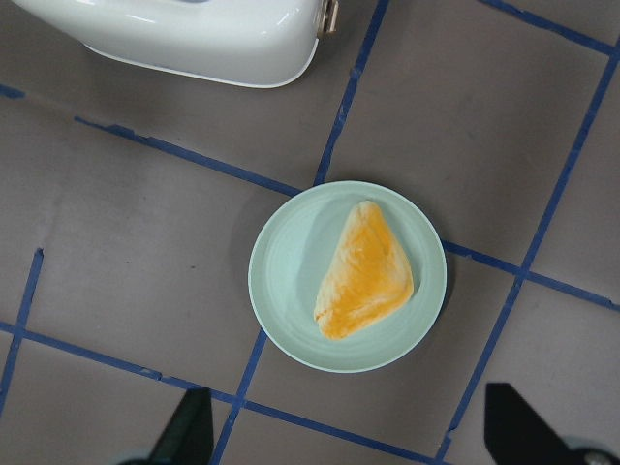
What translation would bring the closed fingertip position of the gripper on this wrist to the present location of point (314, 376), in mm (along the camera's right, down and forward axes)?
(-12, 100, 328)

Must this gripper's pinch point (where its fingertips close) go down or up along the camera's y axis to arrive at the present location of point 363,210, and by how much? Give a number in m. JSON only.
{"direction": "up", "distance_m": 0.078}

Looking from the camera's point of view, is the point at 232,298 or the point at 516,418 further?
the point at 232,298

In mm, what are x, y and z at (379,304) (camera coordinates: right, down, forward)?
(61, 73, 435)

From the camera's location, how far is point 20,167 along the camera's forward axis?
0.445 meters

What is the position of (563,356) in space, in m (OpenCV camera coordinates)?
(0.272, 0.140, 0.492)

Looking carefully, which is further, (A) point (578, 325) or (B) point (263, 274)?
(A) point (578, 325)

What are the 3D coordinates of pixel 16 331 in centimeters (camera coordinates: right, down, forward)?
(-31.6, 10.8, 47.1)

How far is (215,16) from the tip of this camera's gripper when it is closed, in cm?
23.8

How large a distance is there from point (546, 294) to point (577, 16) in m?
0.281

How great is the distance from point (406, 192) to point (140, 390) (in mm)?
355

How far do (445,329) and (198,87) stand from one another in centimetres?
35.8

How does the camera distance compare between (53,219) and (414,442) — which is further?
(414,442)

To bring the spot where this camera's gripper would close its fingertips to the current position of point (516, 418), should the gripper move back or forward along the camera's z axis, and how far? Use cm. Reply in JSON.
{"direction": "back", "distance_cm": 3.5}

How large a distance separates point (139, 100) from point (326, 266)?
0.817 ft

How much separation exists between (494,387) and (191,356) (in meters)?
0.400

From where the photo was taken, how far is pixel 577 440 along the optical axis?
0.509 metres

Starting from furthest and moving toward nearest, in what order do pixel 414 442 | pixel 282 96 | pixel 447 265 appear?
pixel 414 442, pixel 447 265, pixel 282 96

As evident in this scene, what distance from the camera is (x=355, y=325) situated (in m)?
0.446

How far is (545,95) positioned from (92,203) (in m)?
0.469

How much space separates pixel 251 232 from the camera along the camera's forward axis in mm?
462

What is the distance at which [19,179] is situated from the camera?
44.7cm

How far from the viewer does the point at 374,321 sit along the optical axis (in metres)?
0.445

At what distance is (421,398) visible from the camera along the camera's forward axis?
495 millimetres

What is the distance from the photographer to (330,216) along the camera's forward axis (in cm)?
45.3

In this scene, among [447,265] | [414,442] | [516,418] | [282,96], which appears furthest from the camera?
[414,442]

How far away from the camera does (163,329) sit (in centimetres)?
47.5
